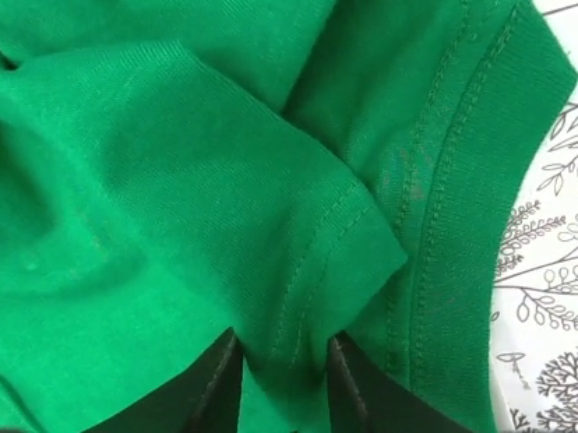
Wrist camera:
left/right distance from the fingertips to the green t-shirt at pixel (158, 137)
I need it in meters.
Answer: 0.027 m left.
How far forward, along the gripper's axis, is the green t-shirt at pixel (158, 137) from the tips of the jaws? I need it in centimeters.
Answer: About 1.9 cm.
